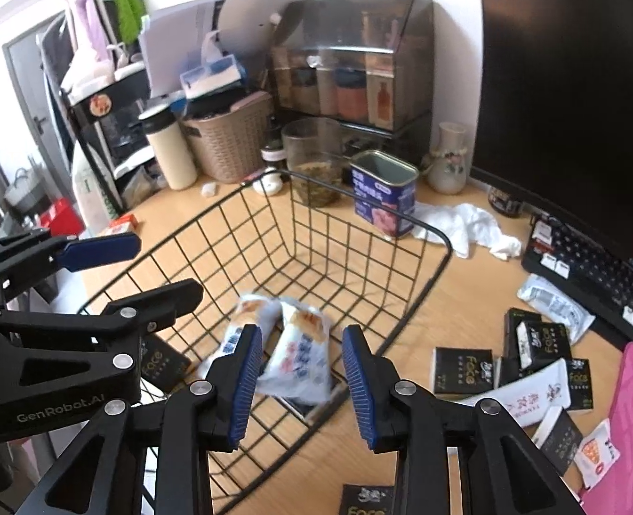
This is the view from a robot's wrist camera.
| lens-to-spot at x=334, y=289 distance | 0.335 m. |
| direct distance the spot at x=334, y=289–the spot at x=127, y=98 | 0.530 m. |
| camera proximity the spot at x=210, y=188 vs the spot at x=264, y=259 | The spot at x=264, y=259. |
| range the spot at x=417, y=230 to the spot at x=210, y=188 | 0.372 m. |
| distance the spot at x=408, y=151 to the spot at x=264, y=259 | 0.276 m. |
